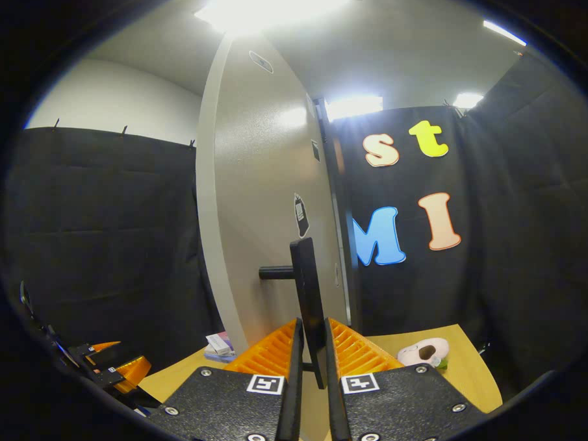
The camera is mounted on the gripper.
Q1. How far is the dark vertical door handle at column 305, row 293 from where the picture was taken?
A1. roughly 11.6 cm

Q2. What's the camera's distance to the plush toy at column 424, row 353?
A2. roughly 39.9 cm

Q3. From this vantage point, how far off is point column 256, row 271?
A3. roughly 13.5 cm

